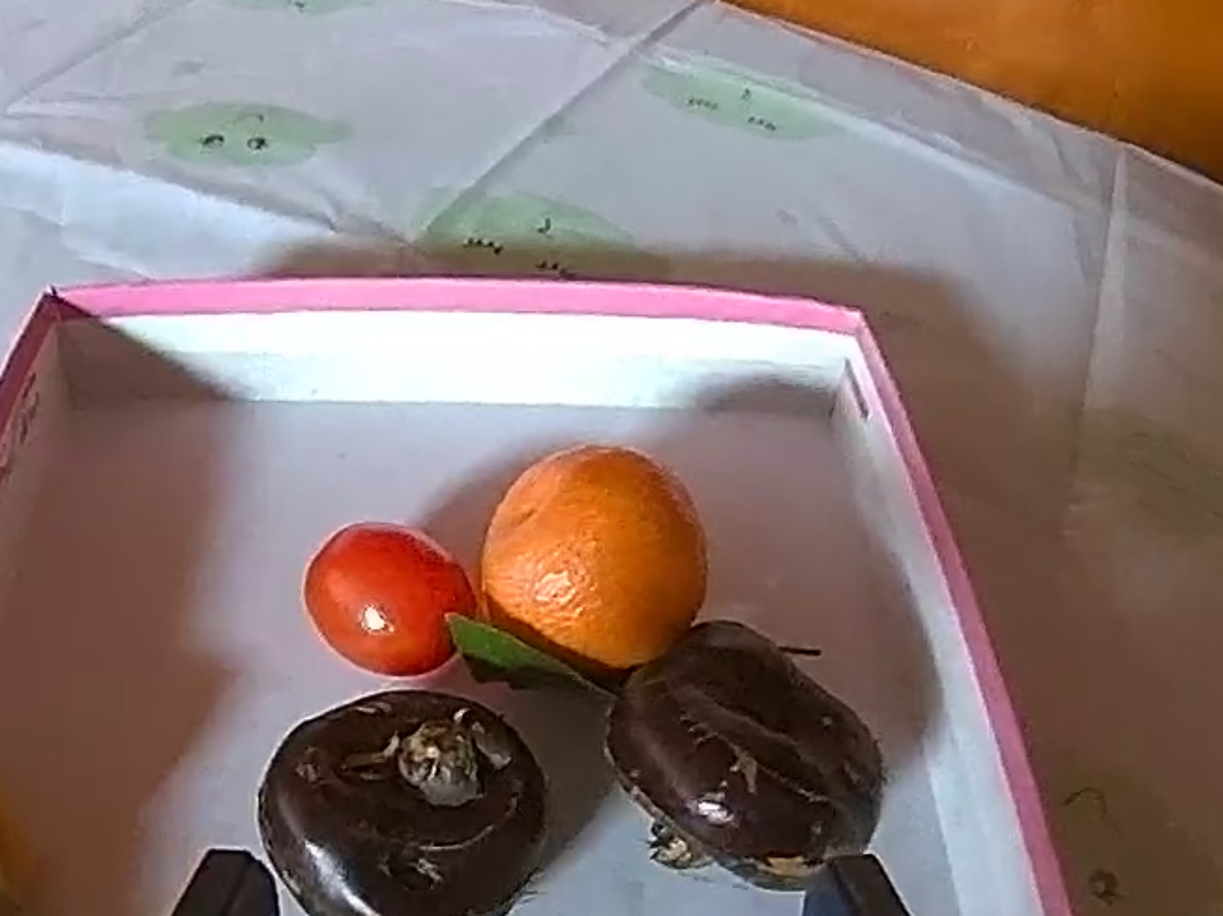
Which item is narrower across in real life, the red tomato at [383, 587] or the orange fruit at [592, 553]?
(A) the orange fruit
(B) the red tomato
B
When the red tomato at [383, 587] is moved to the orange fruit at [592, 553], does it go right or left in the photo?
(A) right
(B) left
A
